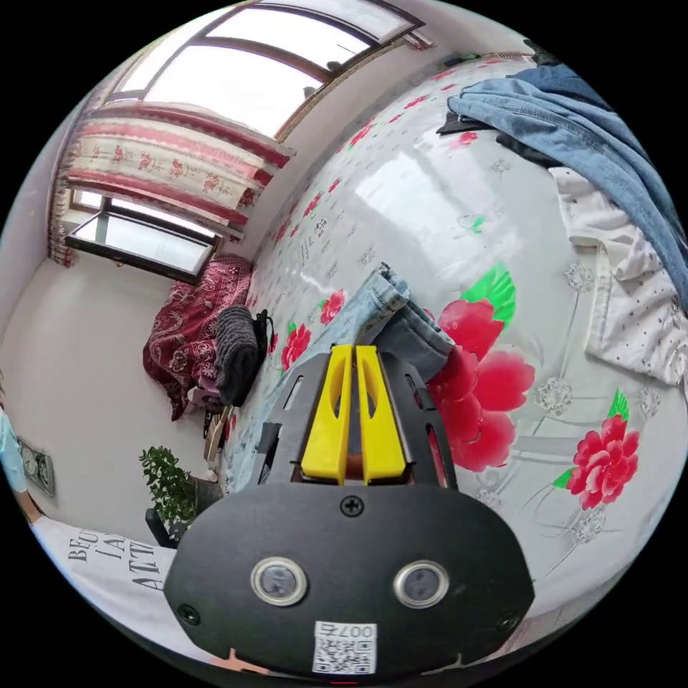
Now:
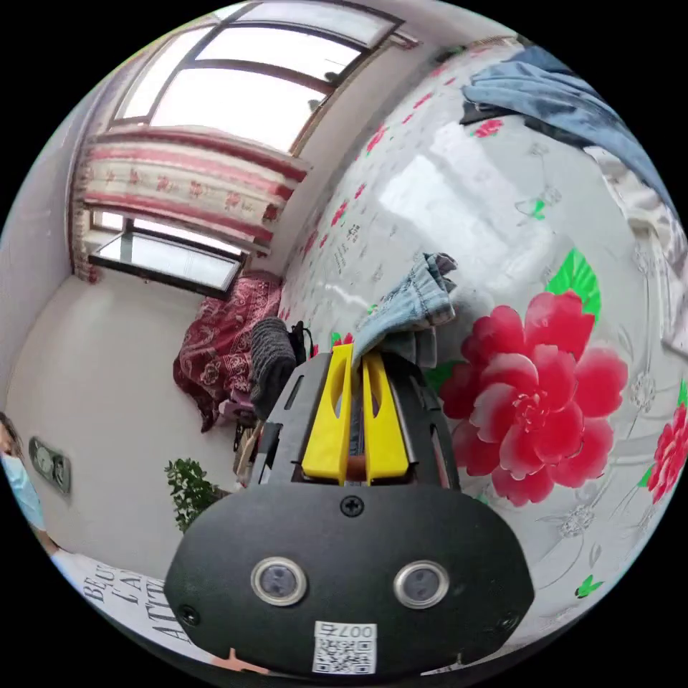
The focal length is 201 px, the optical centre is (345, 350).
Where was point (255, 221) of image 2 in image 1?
[231, 205]
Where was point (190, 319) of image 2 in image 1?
[160, 304]
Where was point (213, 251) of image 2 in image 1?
[186, 233]
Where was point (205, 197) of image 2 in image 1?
[184, 178]
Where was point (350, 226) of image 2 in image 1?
[318, 219]
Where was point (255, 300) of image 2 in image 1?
[225, 286]
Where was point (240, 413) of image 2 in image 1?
[208, 399]
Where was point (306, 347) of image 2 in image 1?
[268, 335]
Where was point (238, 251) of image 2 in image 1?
[211, 234]
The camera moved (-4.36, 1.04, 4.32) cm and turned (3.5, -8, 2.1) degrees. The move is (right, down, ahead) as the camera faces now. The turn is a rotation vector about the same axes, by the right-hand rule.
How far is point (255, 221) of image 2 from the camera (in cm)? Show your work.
Match in image 1: (231, 205)
Lens distortion: too large to triangulate
Depth by eye ≈ 132.4 cm
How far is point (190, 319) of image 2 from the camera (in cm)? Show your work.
Match in image 1: (160, 304)
Lens distortion: too large to triangulate
Depth by eye ≈ 166.3 cm
